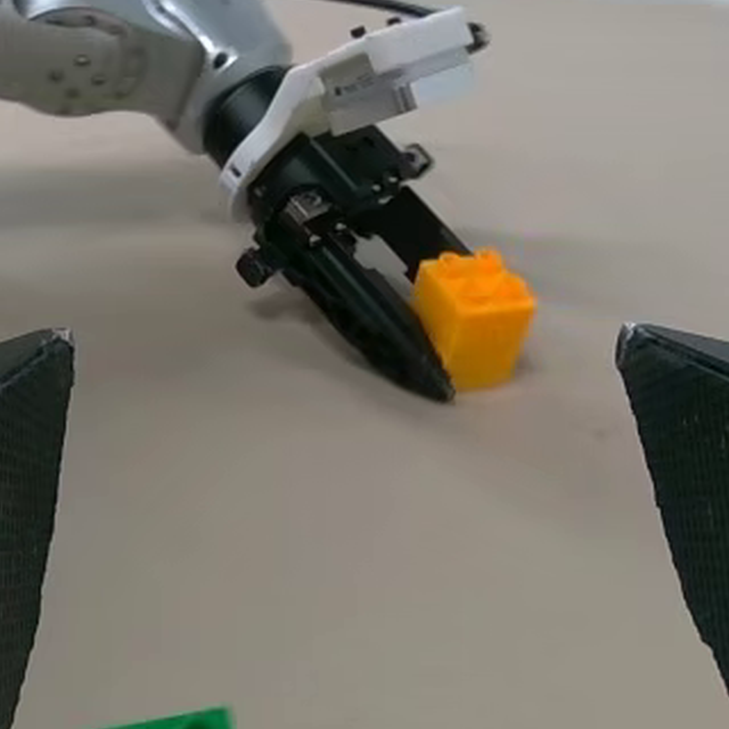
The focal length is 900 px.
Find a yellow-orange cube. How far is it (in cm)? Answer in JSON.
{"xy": [472, 306], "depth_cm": 32.4}
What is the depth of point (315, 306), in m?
0.375
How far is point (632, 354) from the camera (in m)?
0.101
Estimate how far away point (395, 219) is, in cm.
36.4
